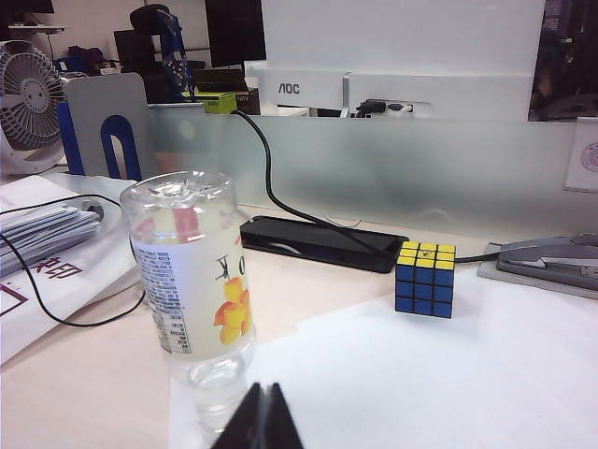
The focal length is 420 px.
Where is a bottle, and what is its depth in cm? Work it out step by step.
Position in the image: (181, 219)
Edge pixels: (152, 315), (248, 291)
Apparent size = √((248 − 152)² + (315 − 291)²) = 99 px
Actual size ≈ 6.0 cm
Depth = focal length × actual size / apparent size = 420 × 6.0 / 99 = 25.5 cm
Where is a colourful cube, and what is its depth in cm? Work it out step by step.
Position in the image: (424, 273)
Edge pixels: (422, 313), (426, 242)
Apparent size = √((426 − 422)² + (313 − 242)²) = 71 px
Actual size ≈ 7.8 cm
Depth = focal length × actual size / apparent size = 420 × 7.8 / 71 = 46.1 cm
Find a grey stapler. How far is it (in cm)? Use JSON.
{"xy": [559, 259], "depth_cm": 48.3}
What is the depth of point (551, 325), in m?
0.419
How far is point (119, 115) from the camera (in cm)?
73.3
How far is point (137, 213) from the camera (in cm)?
23.4
